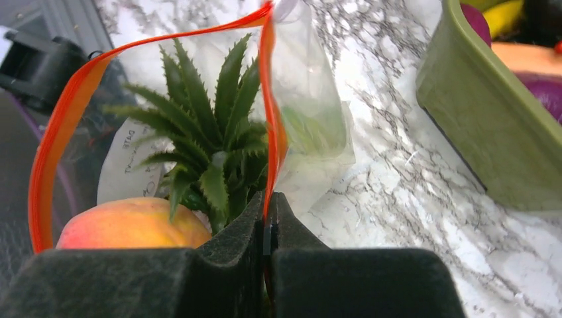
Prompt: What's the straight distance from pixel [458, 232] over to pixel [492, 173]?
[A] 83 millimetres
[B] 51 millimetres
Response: A

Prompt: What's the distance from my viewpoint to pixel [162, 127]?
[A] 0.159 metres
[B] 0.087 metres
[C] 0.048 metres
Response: A

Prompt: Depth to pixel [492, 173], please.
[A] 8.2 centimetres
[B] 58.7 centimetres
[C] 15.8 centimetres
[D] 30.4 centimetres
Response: D

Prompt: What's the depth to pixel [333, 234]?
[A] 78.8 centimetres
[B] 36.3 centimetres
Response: B

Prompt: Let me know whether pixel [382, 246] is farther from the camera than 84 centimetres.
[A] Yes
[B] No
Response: B

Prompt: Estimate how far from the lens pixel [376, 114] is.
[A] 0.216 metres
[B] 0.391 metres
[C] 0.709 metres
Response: B

